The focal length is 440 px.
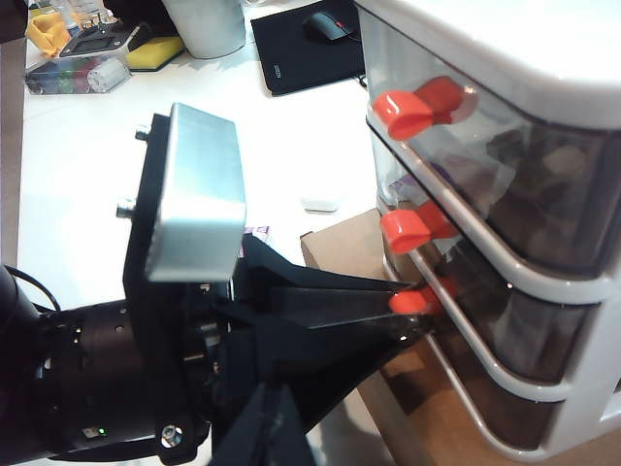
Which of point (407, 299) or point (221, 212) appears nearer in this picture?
point (221, 212)

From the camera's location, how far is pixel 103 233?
0.500 metres

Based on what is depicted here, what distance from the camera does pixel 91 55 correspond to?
878mm

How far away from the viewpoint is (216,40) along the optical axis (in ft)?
2.782

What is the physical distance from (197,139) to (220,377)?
7.7 centimetres

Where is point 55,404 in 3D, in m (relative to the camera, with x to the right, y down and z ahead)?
(-0.094, 0.062, 0.160)

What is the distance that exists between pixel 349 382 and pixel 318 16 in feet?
2.475

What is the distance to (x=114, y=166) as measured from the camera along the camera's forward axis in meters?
0.613

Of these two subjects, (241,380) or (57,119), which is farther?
(57,119)

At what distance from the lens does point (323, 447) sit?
0.285m

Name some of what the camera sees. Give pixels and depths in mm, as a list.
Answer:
- small white oval case (320, 204): 454 mm

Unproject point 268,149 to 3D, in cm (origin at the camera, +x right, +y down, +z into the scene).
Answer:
(-6.3, -10.8, 57.8)

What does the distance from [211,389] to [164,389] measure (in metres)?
0.015

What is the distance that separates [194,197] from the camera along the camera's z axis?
11.6 centimetres

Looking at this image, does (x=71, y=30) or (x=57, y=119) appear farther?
(x=71, y=30)

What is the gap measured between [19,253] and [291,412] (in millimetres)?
527

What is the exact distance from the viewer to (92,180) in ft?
1.953

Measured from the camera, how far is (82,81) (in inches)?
32.92
